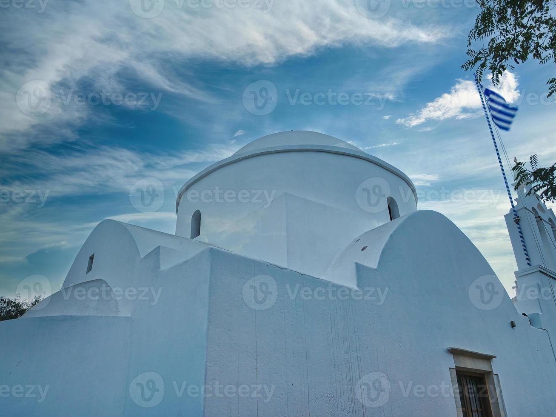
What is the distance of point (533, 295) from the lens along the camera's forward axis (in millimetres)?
9212

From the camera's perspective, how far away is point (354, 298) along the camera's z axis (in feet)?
18.5

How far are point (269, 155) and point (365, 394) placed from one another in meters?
5.41

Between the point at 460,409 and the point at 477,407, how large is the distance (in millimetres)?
689

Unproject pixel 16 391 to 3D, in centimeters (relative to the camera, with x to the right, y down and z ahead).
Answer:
(-327, 229, 532)

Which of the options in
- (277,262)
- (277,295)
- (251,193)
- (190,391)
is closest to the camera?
(190,391)

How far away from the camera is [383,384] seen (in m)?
5.47

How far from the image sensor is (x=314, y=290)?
5227mm

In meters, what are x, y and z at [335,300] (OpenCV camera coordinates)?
(0.76, 1.20, 5.42)

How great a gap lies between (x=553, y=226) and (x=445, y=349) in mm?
6533

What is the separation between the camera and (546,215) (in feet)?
34.8

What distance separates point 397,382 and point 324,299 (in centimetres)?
163

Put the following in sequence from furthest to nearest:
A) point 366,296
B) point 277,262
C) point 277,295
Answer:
1. point 277,262
2. point 366,296
3. point 277,295

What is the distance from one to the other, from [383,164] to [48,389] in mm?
7697

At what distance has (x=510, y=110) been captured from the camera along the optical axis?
1000 cm

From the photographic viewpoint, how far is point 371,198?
9191 mm

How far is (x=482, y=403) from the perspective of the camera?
6.95 meters

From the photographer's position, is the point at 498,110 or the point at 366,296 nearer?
the point at 366,296

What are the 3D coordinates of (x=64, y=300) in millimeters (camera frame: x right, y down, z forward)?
(-3357, 1439, 6645)

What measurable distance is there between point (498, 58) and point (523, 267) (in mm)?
5321

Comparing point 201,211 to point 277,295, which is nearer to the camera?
point 277,295

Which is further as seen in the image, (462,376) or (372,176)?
(372,176)

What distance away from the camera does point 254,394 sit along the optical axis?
14.0ft
